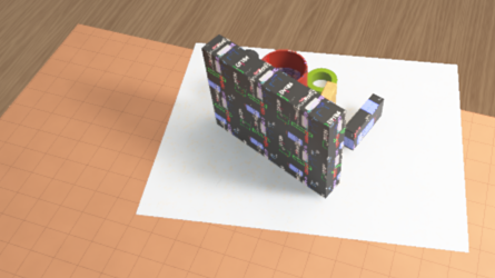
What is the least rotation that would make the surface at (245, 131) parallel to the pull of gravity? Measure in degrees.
0
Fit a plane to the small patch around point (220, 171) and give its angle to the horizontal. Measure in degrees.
0
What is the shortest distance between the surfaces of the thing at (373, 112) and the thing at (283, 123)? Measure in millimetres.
53
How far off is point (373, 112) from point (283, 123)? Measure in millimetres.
159
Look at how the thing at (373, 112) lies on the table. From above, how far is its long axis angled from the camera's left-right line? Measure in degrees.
51
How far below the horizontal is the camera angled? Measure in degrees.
53
